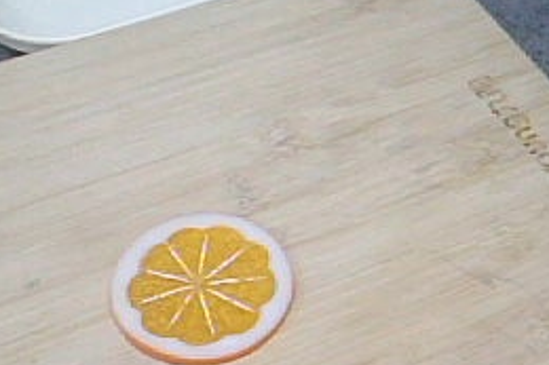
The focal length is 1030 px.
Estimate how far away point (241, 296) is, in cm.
32.6
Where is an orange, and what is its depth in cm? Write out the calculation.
Location: (201, 287)
Edge pixels: (112, 289), (292, 289)
Apparent size = 292 - 112 = 180 px
Real size ~ 5.6 cm
Depth = focal length * real size / apparent size = 1030 * 5.6 / 180 = 32.0 cm
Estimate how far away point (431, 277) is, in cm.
33.8
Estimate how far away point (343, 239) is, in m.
0.347
